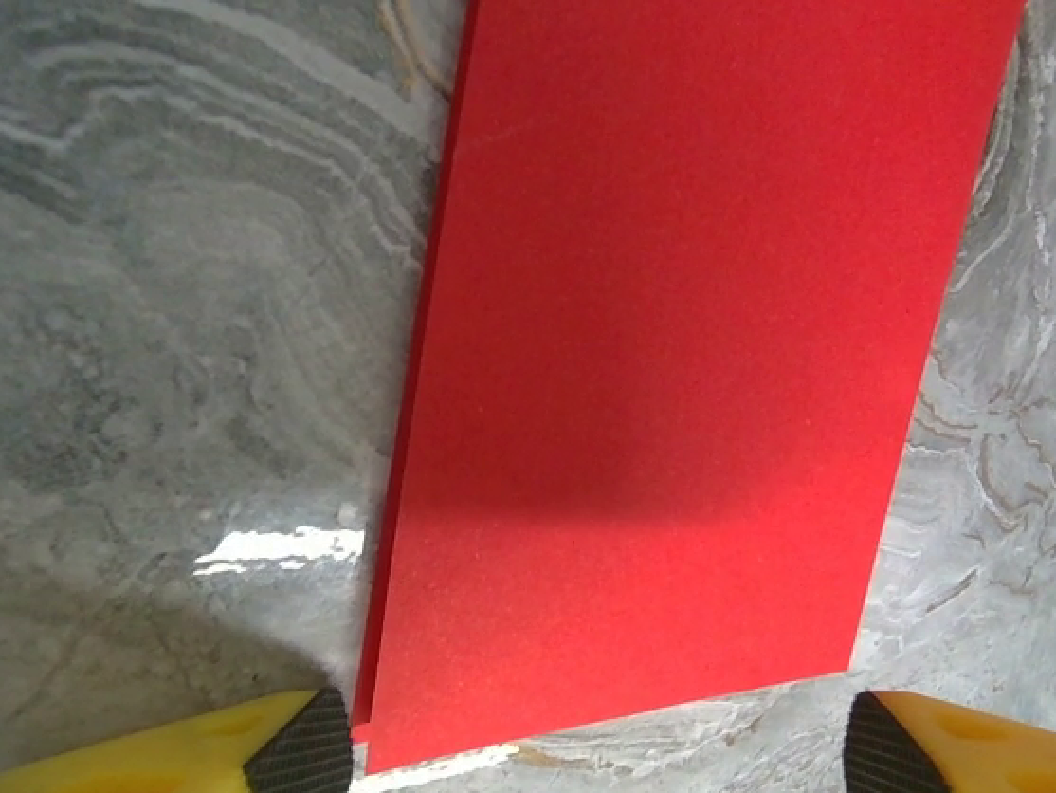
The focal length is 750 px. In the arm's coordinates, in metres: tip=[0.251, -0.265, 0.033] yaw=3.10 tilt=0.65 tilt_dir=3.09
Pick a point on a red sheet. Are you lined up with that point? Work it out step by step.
Red sheet: at (704, 194)
Going straight down, the gripper lands at: (525, 659)
Error right in the image ≈ 0.030 m
Error up in the image ≈ 0.060 m
Image right, in the arm's axes = (cos(yaw), sin(yaw)) = (cos(3.10), sin(3.10)) = (-0.999, 0.042)
Image up, in the arm's axes = (-sin(yaw), cos(yaw)) = (-0.042, -0.999)
Move = error right * image right + error up * image up = 0.030 * (-0.999, 0.042) + 0.060 * (-0.042, -0.999) = (-0.032, -0.059) m
New position = tip + move = (0.251, -0.265) + (-0.032, -0.059) = (0.219, -0.324) m
Distance to move = sqrt((-0.032)^2 + (-0.059)^2) = 0.067 m
Lined up (within 0.02 m)? 0.067 >= 0.02, so no
